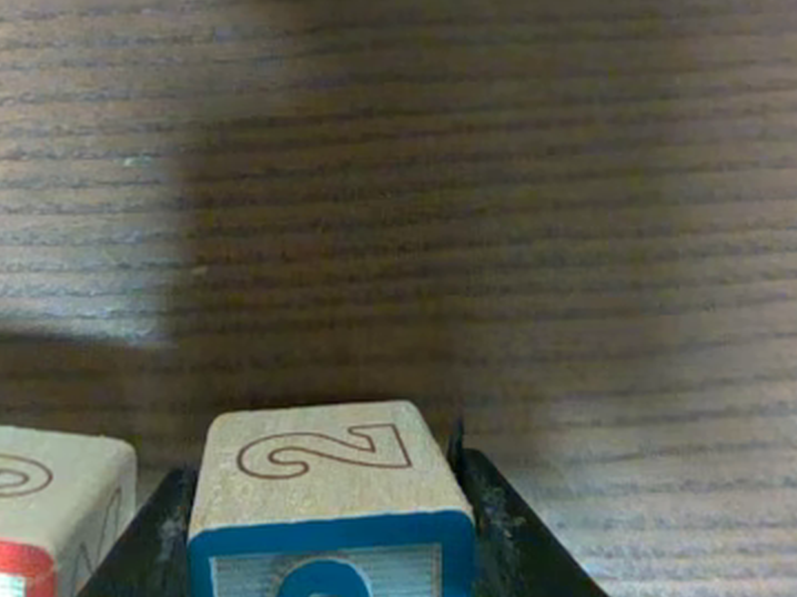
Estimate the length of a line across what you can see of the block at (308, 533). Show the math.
Actual size: about 2.9 cm
Opposite edges: (189, 533), (473, 533)
Size in pixels = 473 - 189 = 284 px
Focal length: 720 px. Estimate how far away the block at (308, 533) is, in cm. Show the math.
Depth = focal length * actual size / size in pixels = 720 * 2.9 / 284 = 7.4 cm
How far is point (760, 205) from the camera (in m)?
0.098
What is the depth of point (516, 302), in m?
0.101
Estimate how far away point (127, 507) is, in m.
0.103
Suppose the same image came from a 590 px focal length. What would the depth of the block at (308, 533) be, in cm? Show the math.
Depth = focal length * actual size / size in pixels = 590 * 2.9 / 284 = 6.0 cm
